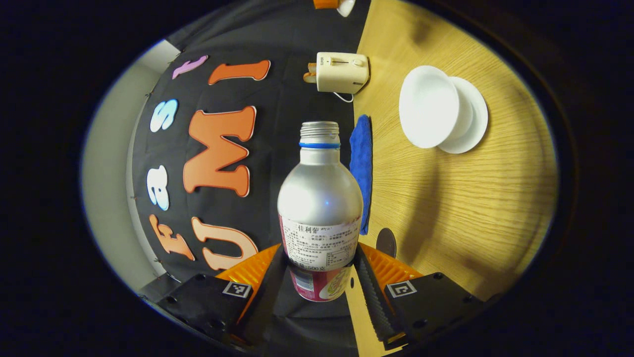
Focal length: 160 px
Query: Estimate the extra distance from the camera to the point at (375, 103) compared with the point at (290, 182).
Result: 9.3 inches.
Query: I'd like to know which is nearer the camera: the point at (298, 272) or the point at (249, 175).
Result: The point at (298, 272).
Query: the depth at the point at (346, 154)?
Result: 21.9 inches.
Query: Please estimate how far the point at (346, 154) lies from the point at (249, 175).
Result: 14.1 inches.
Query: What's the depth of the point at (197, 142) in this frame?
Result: 19.8 inches.
